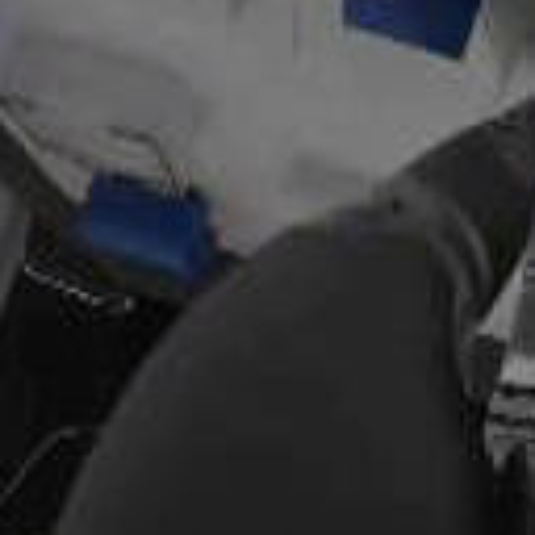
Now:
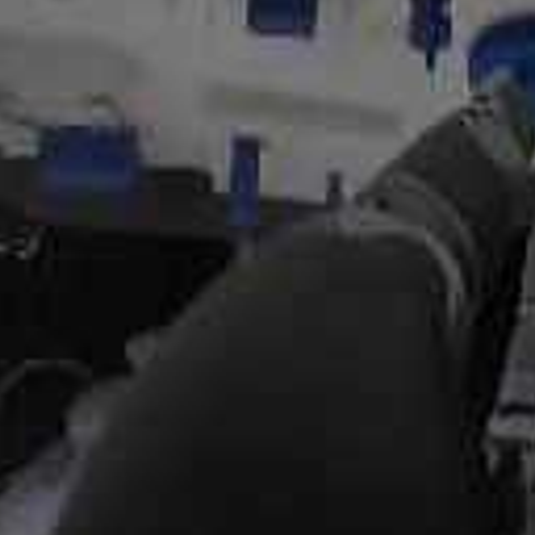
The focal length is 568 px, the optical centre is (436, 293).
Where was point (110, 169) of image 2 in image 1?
[172, 242]
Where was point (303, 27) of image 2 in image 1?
[445, 27]
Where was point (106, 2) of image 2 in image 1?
out of view
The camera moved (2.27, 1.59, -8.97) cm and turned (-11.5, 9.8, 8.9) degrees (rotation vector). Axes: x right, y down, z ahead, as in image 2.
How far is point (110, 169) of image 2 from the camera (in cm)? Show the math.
In image 1: (172, 242)
Lens distortion: too large to triangulate
Estimated depth: about 31.3 cm
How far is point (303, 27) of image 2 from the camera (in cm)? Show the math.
In image 1: (445, 27)
Lens distortion: too large to triangulate
Estimated depth: about 16.6 cm
